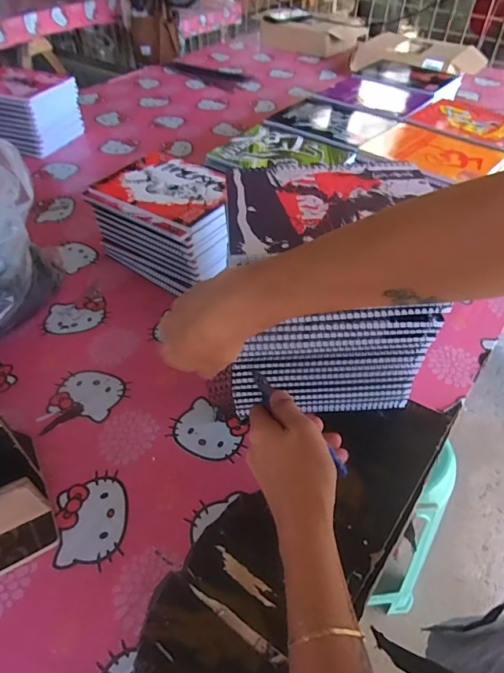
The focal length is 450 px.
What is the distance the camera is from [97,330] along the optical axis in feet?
2.073

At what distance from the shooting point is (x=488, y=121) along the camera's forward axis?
0.855m

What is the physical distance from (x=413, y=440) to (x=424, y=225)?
32.2cm

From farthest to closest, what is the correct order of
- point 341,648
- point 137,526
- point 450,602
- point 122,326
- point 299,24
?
1. point 299,24
2. point 450,602
3. point 122,326
4. point 137,526
5. point 341,648

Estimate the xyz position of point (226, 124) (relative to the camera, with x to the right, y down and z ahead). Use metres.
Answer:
(-0.063, -0.529, 1.112)

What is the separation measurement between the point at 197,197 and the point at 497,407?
1507 millimetres

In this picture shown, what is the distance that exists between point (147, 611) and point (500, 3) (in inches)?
71.99

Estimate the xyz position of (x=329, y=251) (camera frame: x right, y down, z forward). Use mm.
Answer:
(49, -53, 282)

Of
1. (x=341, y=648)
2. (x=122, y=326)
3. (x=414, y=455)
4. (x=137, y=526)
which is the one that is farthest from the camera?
(x=122, y=326)

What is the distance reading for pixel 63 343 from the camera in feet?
2.012

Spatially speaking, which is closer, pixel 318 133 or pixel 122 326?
pixel 122 326

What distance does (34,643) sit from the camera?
375 mm

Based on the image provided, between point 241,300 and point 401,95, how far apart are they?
0.849 m

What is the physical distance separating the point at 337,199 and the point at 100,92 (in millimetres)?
1166

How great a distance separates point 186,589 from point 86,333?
1.199 feet

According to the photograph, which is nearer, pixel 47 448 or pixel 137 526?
pixel 137 526

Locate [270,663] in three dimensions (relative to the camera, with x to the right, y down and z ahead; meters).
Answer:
(0.015, 0.267, 0.365)

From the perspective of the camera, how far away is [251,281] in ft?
1.003

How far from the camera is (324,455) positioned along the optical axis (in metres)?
0.338

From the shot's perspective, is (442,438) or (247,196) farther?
(442,438)

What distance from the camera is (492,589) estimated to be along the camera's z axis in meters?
1.201

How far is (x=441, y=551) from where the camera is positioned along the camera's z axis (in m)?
1.273

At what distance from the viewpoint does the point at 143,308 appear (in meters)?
0.658
